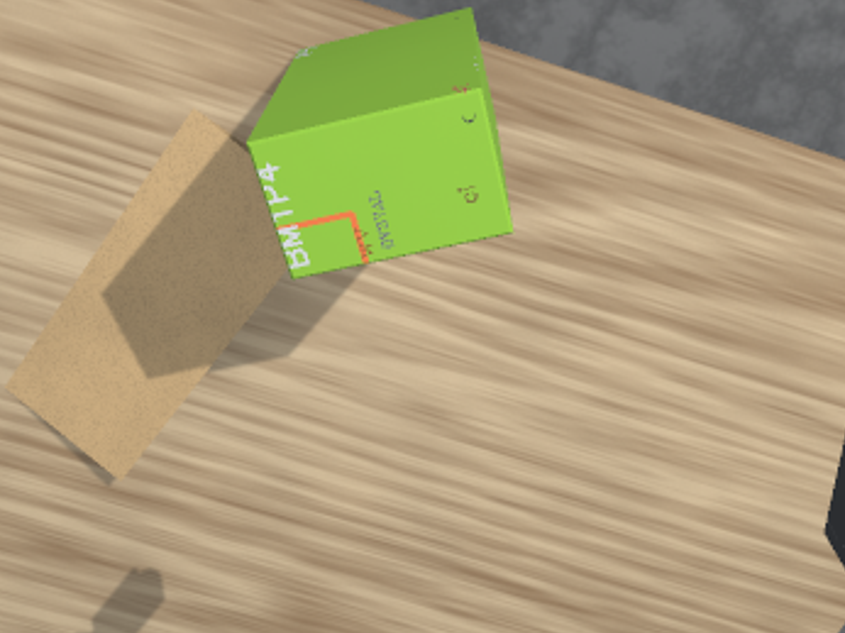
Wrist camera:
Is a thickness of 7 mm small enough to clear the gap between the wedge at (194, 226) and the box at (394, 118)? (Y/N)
Y

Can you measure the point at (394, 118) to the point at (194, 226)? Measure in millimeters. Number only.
133

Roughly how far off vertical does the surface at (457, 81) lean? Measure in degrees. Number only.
1

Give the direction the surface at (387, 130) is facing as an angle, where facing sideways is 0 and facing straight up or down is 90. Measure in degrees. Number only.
90

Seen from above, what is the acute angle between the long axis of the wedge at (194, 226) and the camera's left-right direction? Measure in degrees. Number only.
53

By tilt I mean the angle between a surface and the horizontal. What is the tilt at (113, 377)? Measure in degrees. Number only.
12

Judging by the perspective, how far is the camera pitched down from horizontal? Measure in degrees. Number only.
61

